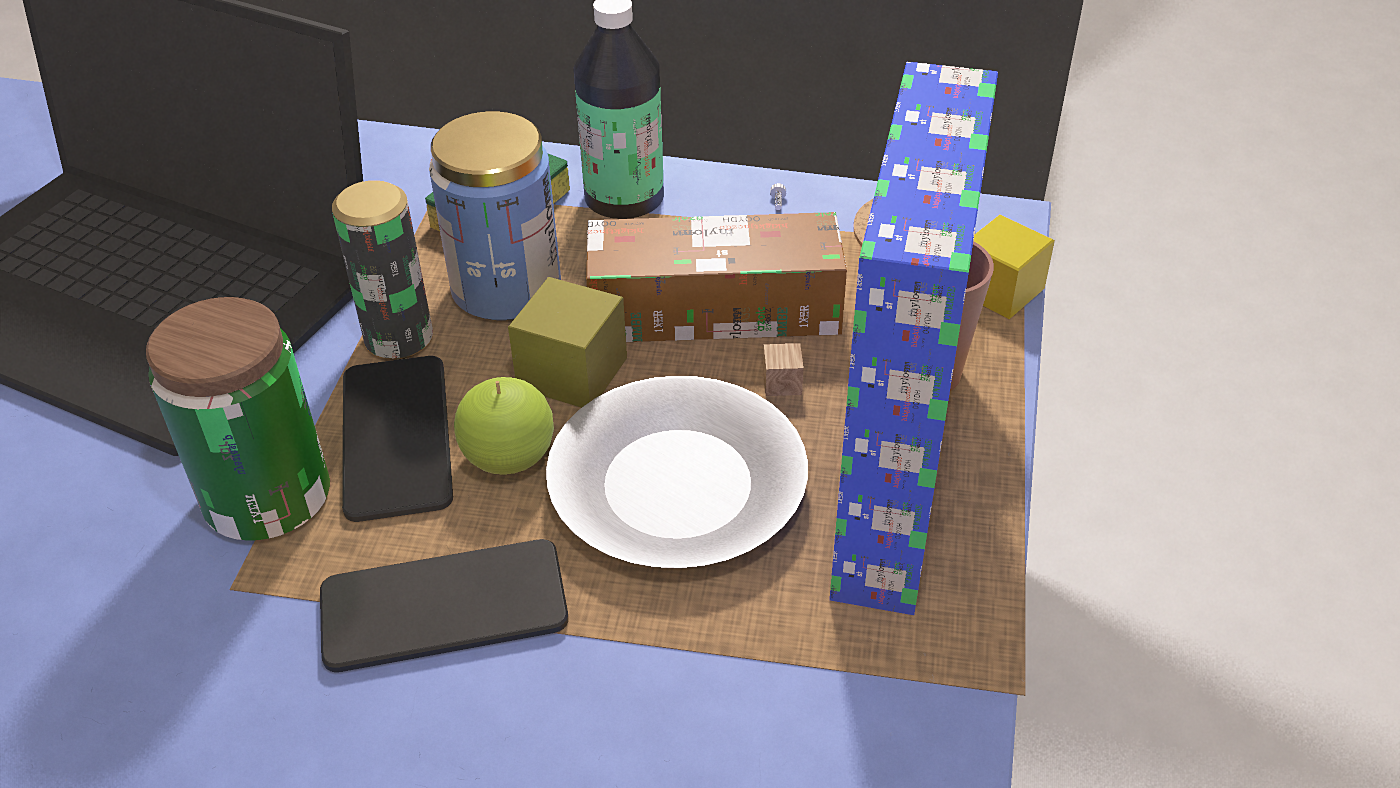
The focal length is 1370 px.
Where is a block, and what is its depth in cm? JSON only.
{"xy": [1014, 264], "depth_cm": 104.2}
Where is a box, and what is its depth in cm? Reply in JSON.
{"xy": [908, 331], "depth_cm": 71.0}
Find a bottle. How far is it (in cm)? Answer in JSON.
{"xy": [619, 117], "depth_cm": 110.4}
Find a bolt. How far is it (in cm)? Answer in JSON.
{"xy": [778, 194], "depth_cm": 118.2}
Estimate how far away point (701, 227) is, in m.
1.057
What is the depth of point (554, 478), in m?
0.931
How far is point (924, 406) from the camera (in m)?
0.743
